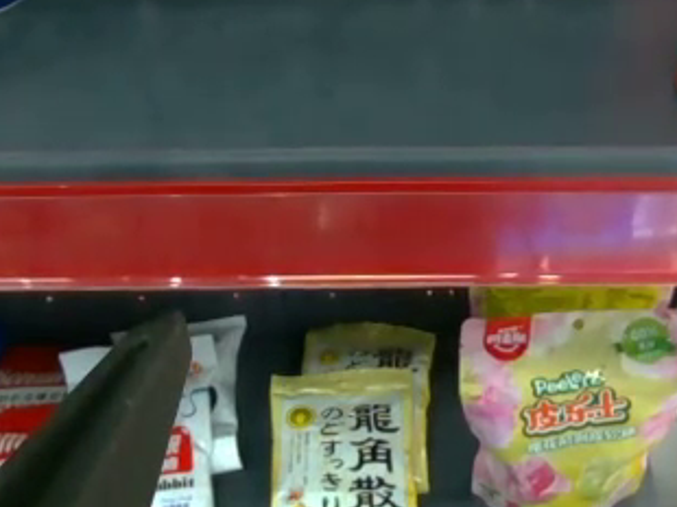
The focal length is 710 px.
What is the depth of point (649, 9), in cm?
34.0
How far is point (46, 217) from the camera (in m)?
0.262
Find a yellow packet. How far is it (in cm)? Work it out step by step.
Pixel: (343, 411)
Edge pixels: (275, 474), (410, 466)
Apparent size = sqrt((410 - 275)^2 + (474 - 466)^2) = 135 px
Actual size ≈ 12.4 cm
Distance = focal length * actual size / apparent size = 710 * 12.4 / 135 = 65.2 cm
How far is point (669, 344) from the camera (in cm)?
53.1
